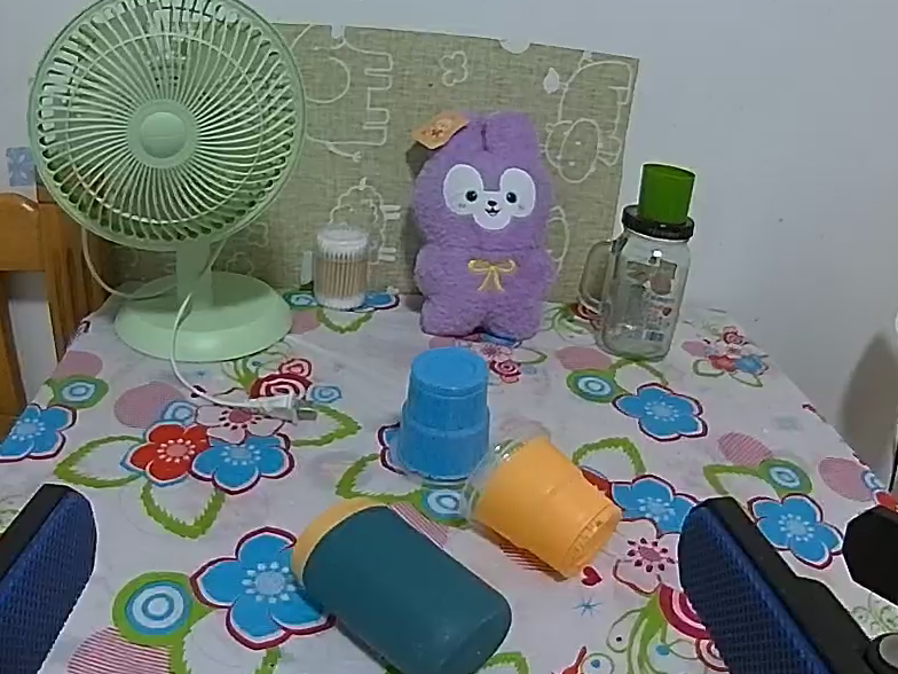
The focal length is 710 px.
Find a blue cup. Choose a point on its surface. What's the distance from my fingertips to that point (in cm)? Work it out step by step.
Where the fingertips would meet: at (380, 472), depth ≈ 13.1 cm
Blue cup: at (446, 415), depth ≈ 46.0 cm
Ahead = object depth - fingertip depth = 46.0 - 13.1 = 32.9 cm
Right of the fingertips ≈ 4.2 cm
Down from the fingertips ≈ 4.9 cm
Straight-line distance = sqrt(ahead^2 + right^2 + down^2) = sqrt(32.9^2 + 4.2^2 + 4.9^2) = 33.5 cm
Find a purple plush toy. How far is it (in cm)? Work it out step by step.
Pixel: (480, 240)
Edge pixels: (417, 228), (548, 226)
Size in the image = sqrt((548 - 417)^2 + (228 - 226)^2) = 131 px
True size ≈ 13.0 cm
Distance from the camera = focal length * true size / size in the image = 710 * 13.0 / 131 = 70.5 cm
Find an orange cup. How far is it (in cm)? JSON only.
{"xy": [542, 506], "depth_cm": 39.0}
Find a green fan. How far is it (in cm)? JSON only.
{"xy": [174, 166], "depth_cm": 50.6}
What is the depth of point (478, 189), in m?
0.67
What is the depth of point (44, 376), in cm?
80.1
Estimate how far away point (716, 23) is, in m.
0.69
